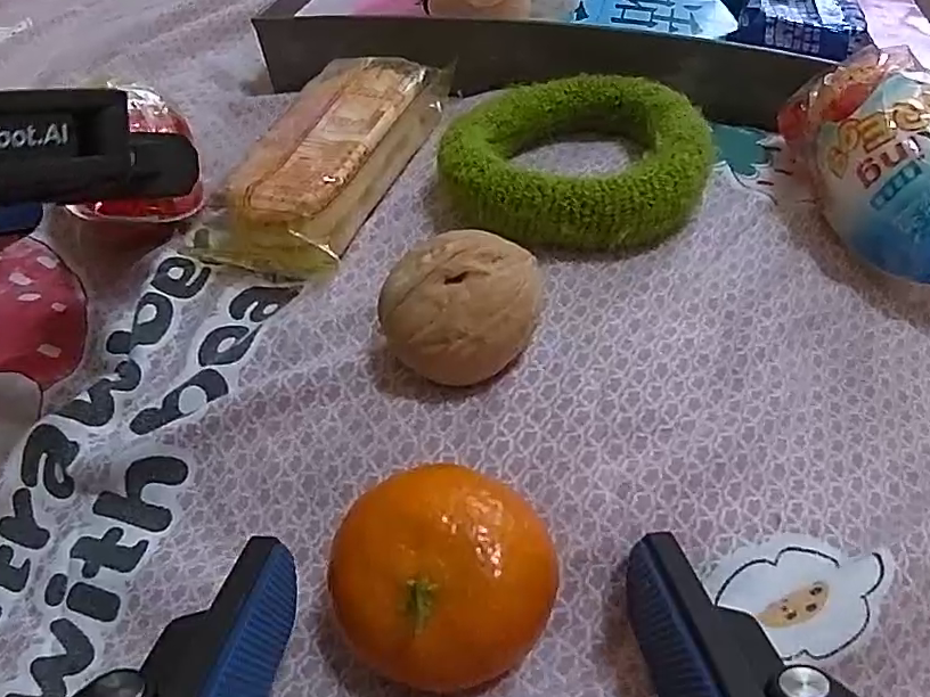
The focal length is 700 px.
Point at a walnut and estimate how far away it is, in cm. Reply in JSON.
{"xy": [461, 306], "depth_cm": 13.8}
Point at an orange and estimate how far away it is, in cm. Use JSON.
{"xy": [441, 575], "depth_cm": 10.2}
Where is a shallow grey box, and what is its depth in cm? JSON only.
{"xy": [701, 79], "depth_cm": 20.6}
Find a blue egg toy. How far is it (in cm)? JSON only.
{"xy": [907, 187], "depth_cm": 14.1}
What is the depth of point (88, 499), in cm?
14.7
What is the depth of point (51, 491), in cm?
14.8
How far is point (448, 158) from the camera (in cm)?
18.1
